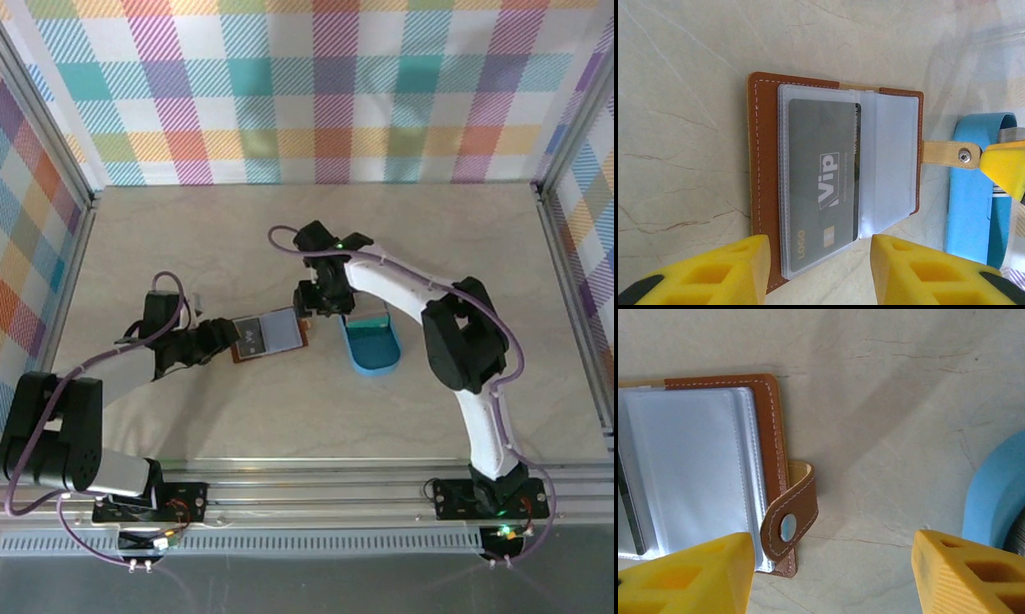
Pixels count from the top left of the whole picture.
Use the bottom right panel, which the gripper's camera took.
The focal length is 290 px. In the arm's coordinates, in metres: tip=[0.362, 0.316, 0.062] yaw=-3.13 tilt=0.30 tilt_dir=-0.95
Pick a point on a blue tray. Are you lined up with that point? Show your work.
Blue tray: pixel (1015, 482)
Where the gripper would land: (849, 492)
Gap right in the picture: about 0.054 m
Gap up in the picture: about 0.022 m
Picture right, in the arm's axes = (cos(yaw), sin(yaw)) = (cos(-3.13), sin(-3.13)) = (-1.000, -0.012)
Picture up, in the arm's axes = (-sin(yaw), cos(yaw)) = (0.012, -1.000)
Move = gap right * picture right + gap up * picture up = 0.054 * (-1.000, -0.012) + 0.022 * (0.012, -1.000) = (-0.054, -0.023) m
New position = tip + move = (0.362, 0.316) + (-0.054, -0.023) = (0.308, 0.293) m
Distance to move = sqrt((-0.054)^2 + (-0.023)^2) = 0.059 m
Lined up (within 0.02 m)? 0.059 >= 0.02, so no
